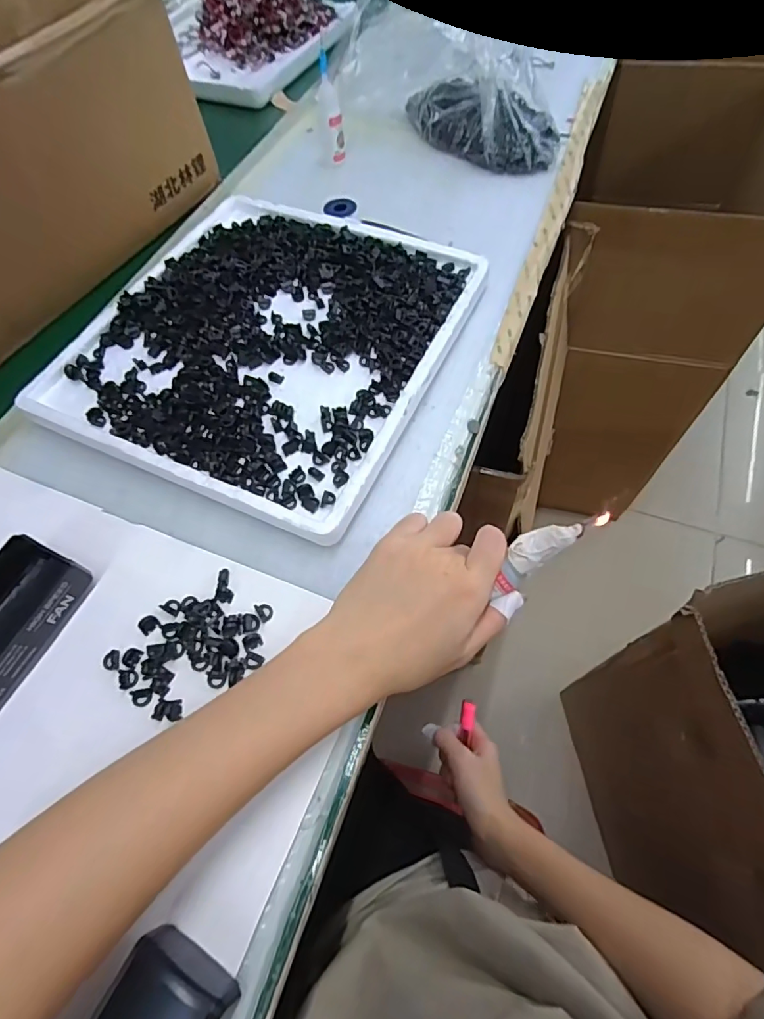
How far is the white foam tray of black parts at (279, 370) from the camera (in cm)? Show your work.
Edges: (85, 327), (391, 457)
Physical size ≈ 25.2 cm
Size in the image = √((391 - 85)² + (457 - 327)²) = 332 px
Focal length ≈ 500 px
Distance = focal length × physical size / size in the image = 500 × 25.2 / 332 = 38.0 cm
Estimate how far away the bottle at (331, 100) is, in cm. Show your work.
Edges: (320, 37), (338, 164)
Physical size ≈ 12.4 cm
Size in the image = √((338 - 320)² + (164 - 37)²) = 128 px
Distance = focal length × physical size / size in the image = 500 × 12.4 / 128 = 48.4 cm
